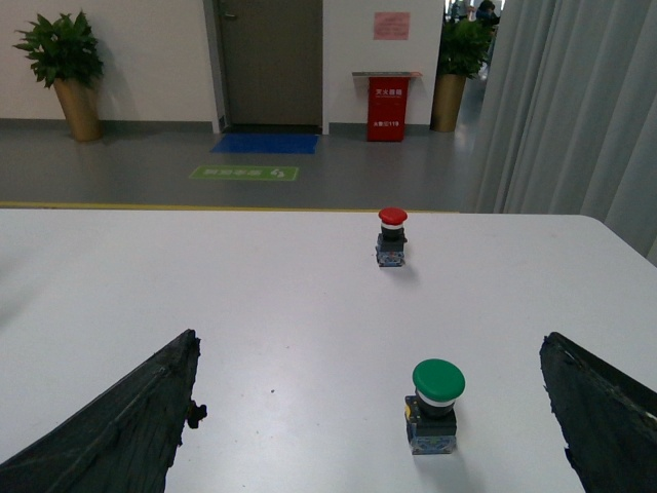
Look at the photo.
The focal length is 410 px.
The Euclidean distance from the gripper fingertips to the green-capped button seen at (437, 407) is 0.221 m.
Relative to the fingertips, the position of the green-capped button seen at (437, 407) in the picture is lower.
